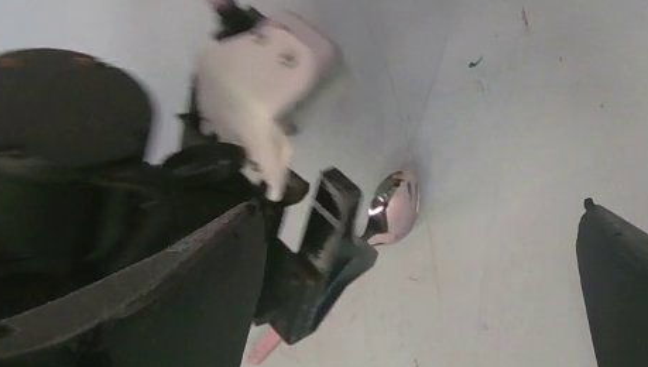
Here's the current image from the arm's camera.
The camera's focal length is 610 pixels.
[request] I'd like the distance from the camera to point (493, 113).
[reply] It's 16.2 inches away.
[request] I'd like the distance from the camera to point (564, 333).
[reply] It's 14.4 inches away.
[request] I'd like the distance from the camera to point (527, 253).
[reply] It's 15.2 inches away.
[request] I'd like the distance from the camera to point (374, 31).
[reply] It's 18.9 inches away.
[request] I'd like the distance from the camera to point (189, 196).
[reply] It's 10.1 inches away.
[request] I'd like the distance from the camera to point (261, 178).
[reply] It's 10.9 inches away.
